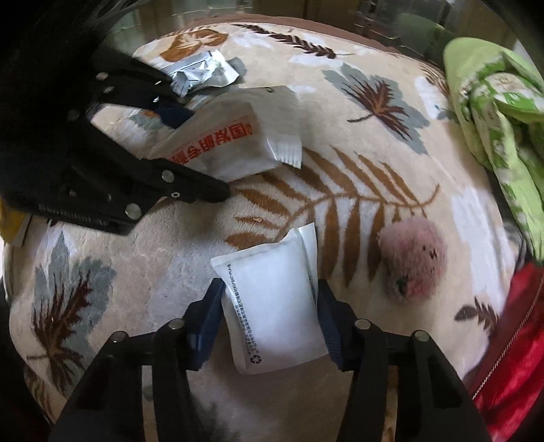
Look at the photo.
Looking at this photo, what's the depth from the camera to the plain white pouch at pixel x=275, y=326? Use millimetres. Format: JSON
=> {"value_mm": 104}
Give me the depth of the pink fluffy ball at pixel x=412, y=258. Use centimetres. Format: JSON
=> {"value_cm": 10.2}
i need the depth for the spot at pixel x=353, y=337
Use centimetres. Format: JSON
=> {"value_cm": 7.1}
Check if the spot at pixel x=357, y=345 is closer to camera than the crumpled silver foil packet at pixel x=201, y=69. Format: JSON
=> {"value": true}
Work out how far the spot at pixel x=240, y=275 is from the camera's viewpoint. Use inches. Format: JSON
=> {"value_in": 4.4}
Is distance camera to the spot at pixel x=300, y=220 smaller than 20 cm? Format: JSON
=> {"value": true}
